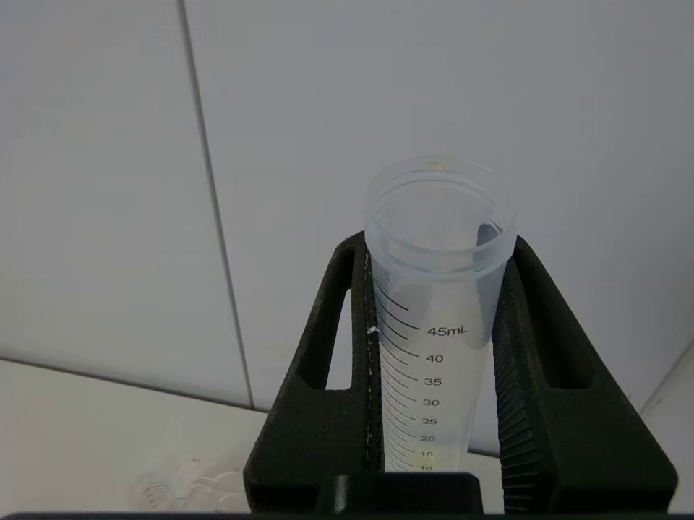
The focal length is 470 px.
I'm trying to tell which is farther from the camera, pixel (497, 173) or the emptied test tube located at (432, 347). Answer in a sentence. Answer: Pixel (497, 173) lies farther out.
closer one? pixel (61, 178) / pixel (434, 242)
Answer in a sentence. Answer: I'd say pixel (434, 242).
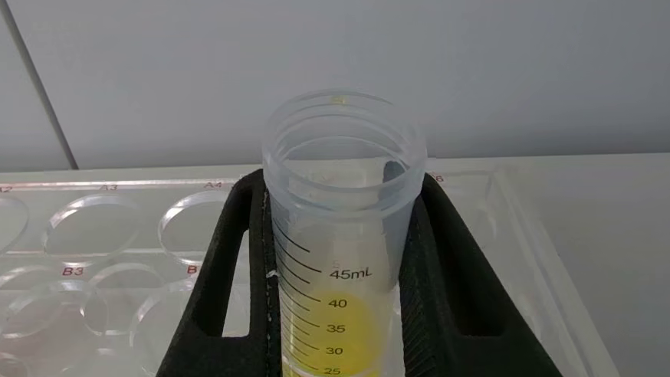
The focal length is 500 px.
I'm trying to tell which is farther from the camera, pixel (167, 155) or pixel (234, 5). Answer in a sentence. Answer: Pixel (167, 155) lies farther out.
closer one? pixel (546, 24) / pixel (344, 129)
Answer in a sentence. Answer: I'd say pixel (344, 129).
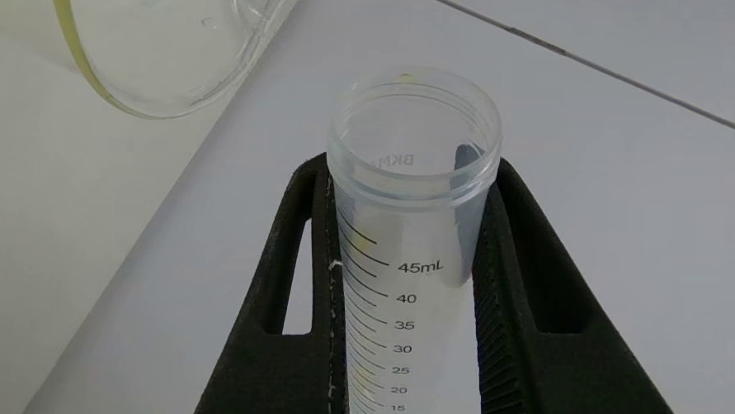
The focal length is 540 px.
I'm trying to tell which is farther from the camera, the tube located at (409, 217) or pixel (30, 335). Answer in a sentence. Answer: Pixel (30, 335) lies farther out.
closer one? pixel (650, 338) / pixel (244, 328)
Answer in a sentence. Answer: I'd say pixel (244, 328).
